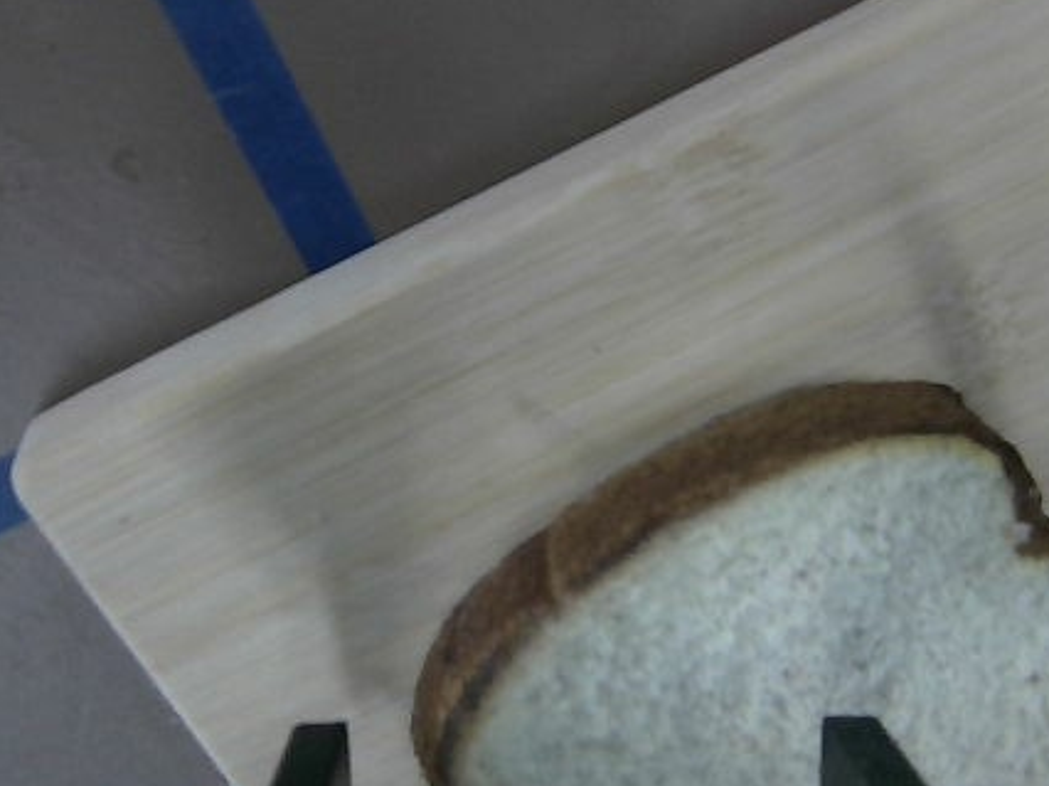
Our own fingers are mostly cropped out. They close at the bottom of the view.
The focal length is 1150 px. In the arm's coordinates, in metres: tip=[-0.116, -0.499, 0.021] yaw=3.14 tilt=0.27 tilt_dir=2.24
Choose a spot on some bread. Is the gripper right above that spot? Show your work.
Bread: at (840, 550)
Where the gripper would land: (581, 772)
Gap right in the image ≈ 0.035 m
Gap up in the image ≈ 0.032 m
Image right, in the arm's axes = (cos(yaw), sin(yaw)) = (cos(3.14), sin(3.14)) = (-1.000, 0.002)
Image up, in the arm's axes = (-sin(yaw), cos(yaw)) = (-0.002, -1.000)
Move = gap right × image right + gap up × image up = 0.035 × (-1.000, 0.002) + 0.032 × (-0.002, -1.000) = (-0.035, -0.032) m
Target = tip + move = (-0.116, -0.499) + (-0.035, -0.032) = (-0.151, -0.531) m
Length of the move = √((-0.035)² + (-0.032)²) = 0.047 m
Lined up (within 0.02 m)? 0.047 ≥ 0.02, so no
